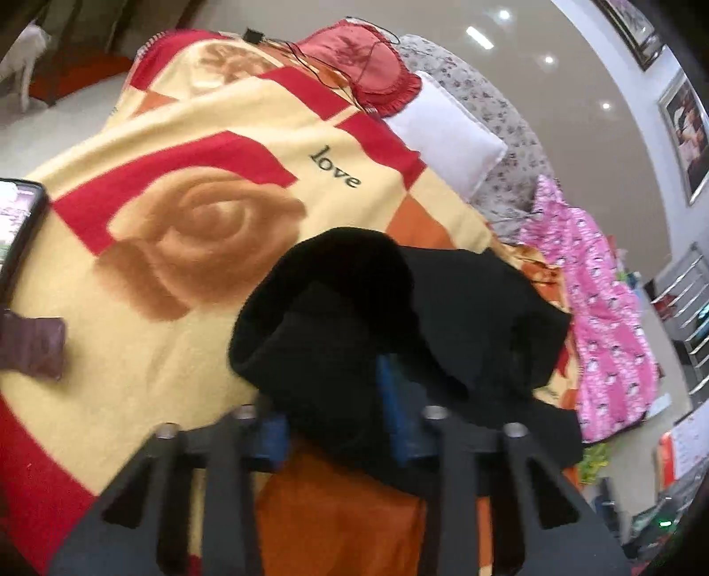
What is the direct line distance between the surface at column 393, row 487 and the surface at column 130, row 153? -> 24.6 centimetres
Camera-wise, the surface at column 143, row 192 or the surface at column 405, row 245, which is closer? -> the surface at column 143, row 192
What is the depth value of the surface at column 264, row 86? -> 22.6 centimetres
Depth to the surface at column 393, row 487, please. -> 10.7 centimetres
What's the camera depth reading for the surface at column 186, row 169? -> 14.4 centimetres
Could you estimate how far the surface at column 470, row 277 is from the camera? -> 22.8 centimetres
